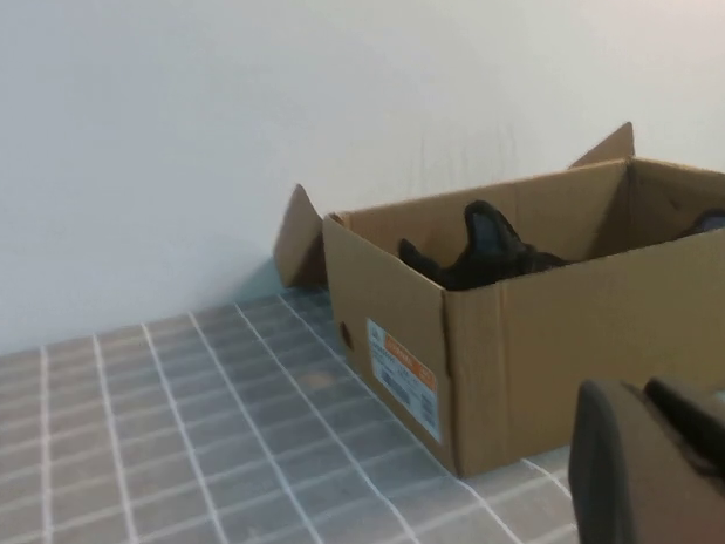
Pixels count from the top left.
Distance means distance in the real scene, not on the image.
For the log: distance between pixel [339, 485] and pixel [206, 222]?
365 millimetres
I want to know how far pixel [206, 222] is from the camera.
725 millimetres
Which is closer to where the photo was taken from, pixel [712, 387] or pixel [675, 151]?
pixel [712, 387]
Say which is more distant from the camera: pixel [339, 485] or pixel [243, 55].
pixel [243, 55]
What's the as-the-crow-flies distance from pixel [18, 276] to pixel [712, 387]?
597 millimetres
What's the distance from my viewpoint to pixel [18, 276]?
669 millimetres
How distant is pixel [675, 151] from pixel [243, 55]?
586 millimetres
